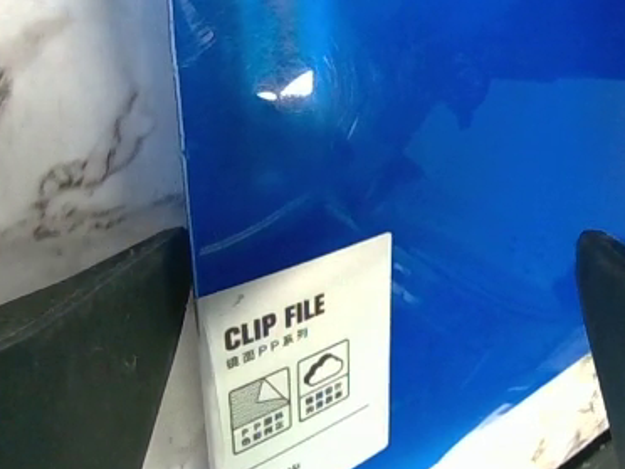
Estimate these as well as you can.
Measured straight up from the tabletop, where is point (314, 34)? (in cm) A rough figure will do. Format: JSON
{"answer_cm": 0}
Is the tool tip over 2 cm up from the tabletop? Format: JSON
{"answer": true}
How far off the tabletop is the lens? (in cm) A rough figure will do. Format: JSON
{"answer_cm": 14}
